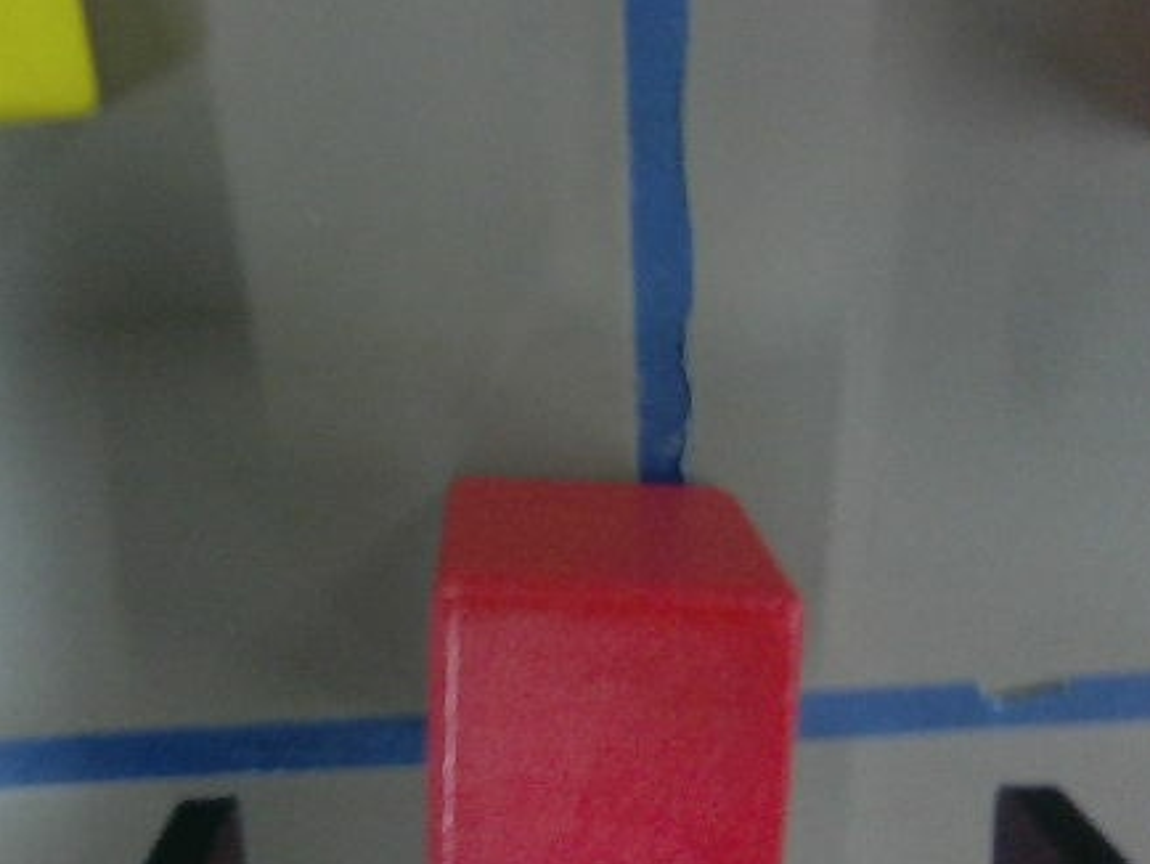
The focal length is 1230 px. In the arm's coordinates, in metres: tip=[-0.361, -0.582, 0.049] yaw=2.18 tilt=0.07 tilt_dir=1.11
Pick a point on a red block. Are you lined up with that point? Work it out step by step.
Red block: at (618, 695)
Going straight down, the gripper lands at: (604, 801)
Error right in the picture ≈ 0.002 m
Error up in the picture ≈ 0.015 m
Picture right, in the arm's axes = (cos(yaw), sin(yaw)) = (cos(2.18), sin(2.18)) = (-0.572, 0.820)
Picture up, in the arm's axes = (-sin(yaw), cos(yaw)) = (-0.820, -0.572)
Move = error right × picture right + error up × picture up = 0.002 × (-0.572, 0.820) + 0.015 × (-0.820, -0.572) = (-0.013, -0.007) m
Goal = tip + move = (-0.361, -0.582) + (-0.013, -0.007) = (-0.374, -0.589) m
Distance to move = √((-0.013)² + (-0.007)²) = 0.015 m
Lined up (within 0.02 m)? 0.015 < 0.02, so yes
